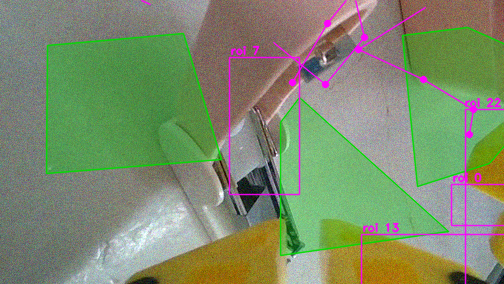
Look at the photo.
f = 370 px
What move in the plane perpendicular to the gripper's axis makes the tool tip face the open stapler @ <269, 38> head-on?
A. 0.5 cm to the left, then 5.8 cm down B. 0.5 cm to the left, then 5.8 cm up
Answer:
B
